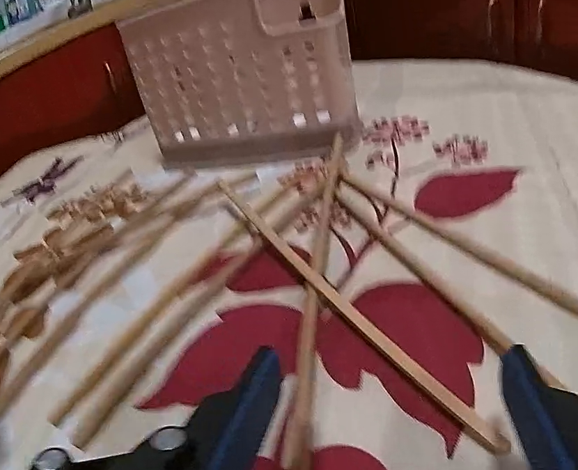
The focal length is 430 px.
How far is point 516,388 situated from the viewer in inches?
3.59

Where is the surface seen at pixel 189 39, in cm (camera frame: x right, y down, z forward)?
(-8.2, -14.5, 29.8)

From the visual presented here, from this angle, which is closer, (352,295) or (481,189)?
(352,295)

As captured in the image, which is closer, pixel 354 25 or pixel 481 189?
pixel 481 189

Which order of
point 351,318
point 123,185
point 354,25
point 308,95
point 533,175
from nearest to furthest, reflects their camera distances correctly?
point 351,318
point 533,175
point 308,95
point 123,185
point 354,25

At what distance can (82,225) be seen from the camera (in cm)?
35.4

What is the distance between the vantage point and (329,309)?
0.665ft

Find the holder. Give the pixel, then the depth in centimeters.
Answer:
(239,76), 31.0 centimeters

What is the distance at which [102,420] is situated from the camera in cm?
17.9

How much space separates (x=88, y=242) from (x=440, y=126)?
30.5cm

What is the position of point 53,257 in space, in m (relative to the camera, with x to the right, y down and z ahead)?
(-0.202, 0.017, 0.324)

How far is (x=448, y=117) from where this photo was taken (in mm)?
346

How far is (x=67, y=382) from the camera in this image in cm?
20.9

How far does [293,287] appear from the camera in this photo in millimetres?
223

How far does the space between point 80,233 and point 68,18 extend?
4.012ft

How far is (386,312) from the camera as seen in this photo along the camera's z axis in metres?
0.191

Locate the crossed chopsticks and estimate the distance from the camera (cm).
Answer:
[317, 285], 20.9 cm

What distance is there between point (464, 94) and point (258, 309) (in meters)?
0.312

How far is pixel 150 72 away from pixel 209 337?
0.235 metres
